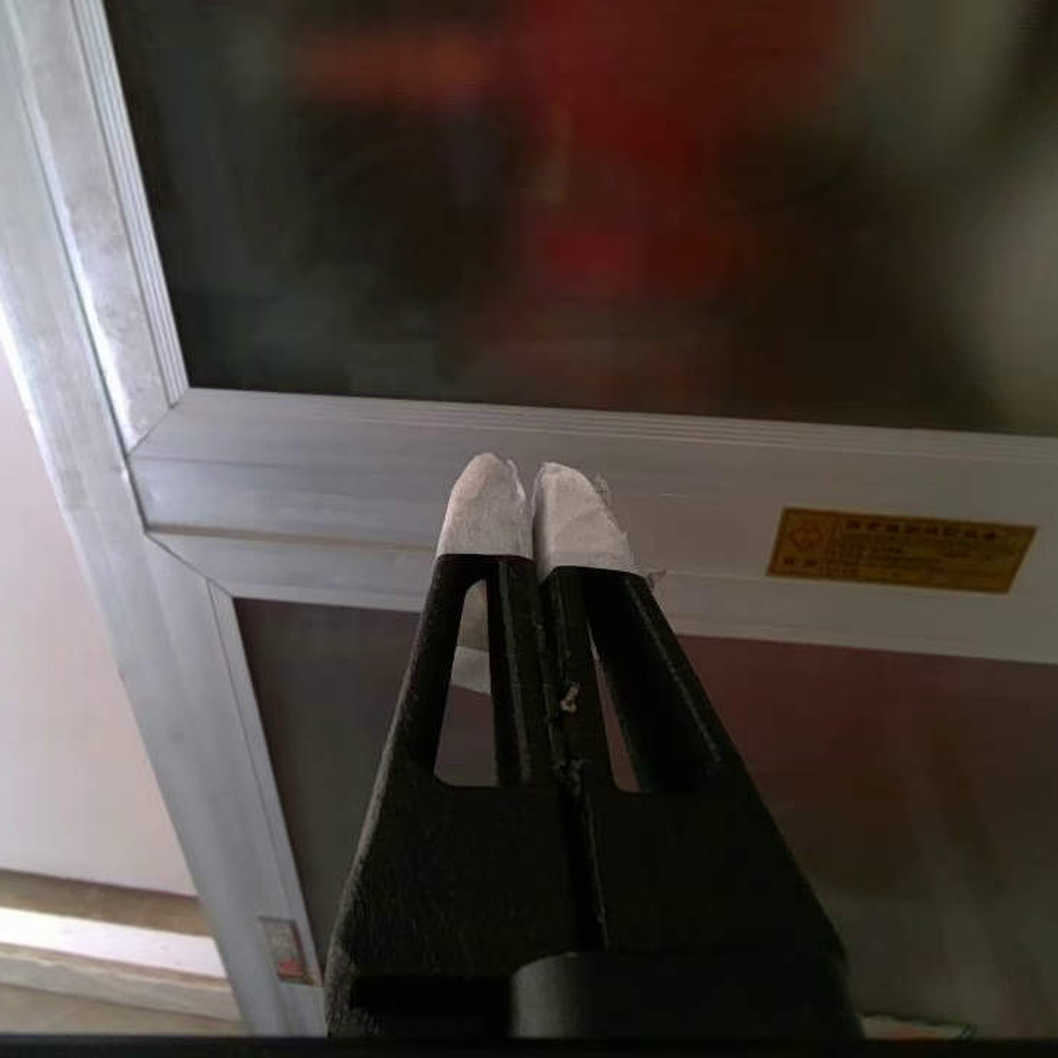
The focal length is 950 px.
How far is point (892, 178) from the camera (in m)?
0.276
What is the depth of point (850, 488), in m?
0.330
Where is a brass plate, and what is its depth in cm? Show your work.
Position in the image: (901, 550)
Opposite edges: (775, 541), (1023, 560)
Apparent size = sqrt((1023 - 775)^2 + (560 - 541)^2) = 249 px
Actual size: about 8.5 cm
Distance = focal length * actual size / apparent size = 950 * 8.5 / 249 = 32.4 cm
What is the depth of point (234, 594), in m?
0.416
